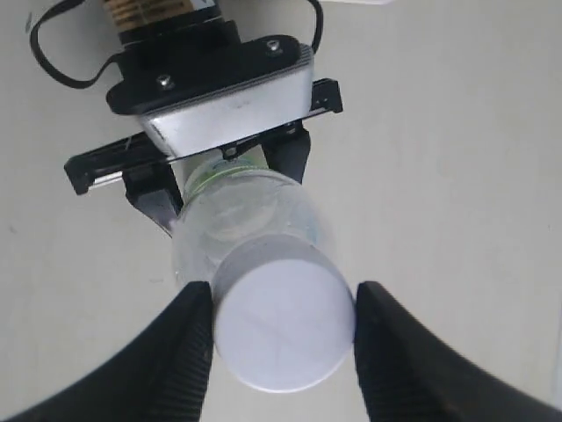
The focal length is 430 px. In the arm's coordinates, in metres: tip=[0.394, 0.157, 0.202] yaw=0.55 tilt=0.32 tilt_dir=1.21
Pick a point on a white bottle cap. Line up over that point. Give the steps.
White bottle cap: pixel (281, 317)
Going straight down, the gripper lands at: (203, 189)
Error right in the image ≈ -0.007 m (measured in the arm's xy plane; from this camera angle, the point appears right of the landing spot)
Error up in the image ≈ 0.009 m (measured in the arm's xy plane; from this camera angle, the point appears below the landing spot)
Image right, in the arm's axes = (cos(yaw), sin(yaw)) = (cos(0.55), sin(0.55)) = (0.853, 0.523)
Image up, in the arm's axes = (-sin(yaw), cos(yaw)) = (-0.523, 0.853)
Move = error right · image right + error up · image up = -0.007 · (0.853, 0.523) + 0.009 · (-0.523, 0.853) = (-0.011, 0.004) m
Goal = tip + move = (0.394, 0.157) + (-0.011, 0.004) = (0.383, 0.161) m
Length of the move = √((-0.011)² + 0.004²) = 0.012 m
Lined up before moving (within 0.02 m)? 0.012 < 0.02, so yes
